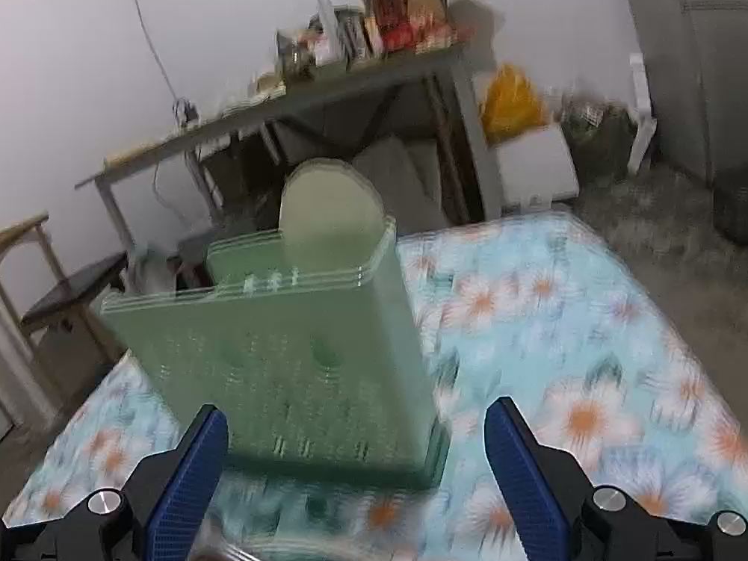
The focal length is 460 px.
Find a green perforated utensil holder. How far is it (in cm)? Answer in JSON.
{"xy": [306, 349], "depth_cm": 21.4}
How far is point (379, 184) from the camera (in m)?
1.56
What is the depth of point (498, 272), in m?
0.39
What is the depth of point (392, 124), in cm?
188.6
